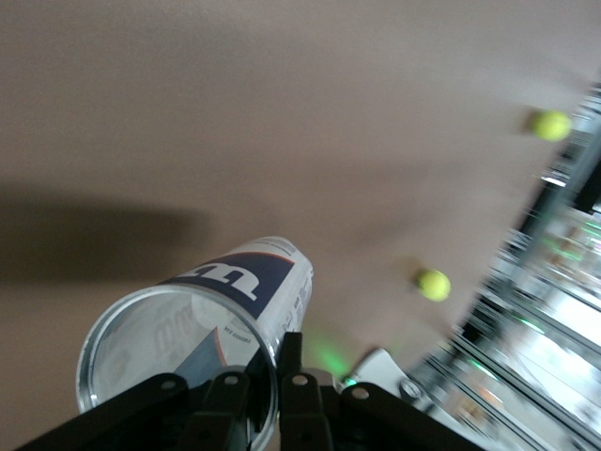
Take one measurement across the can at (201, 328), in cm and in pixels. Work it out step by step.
Actual size ~ 6.8 cm
Edges: (108, 308), (279, 345)
Apparent size = sqrt((279 - 108)**2 + (345 - 308)**2) = 175 px
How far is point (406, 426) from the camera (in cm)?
9.5
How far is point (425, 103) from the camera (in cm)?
51.9
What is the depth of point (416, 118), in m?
0.522
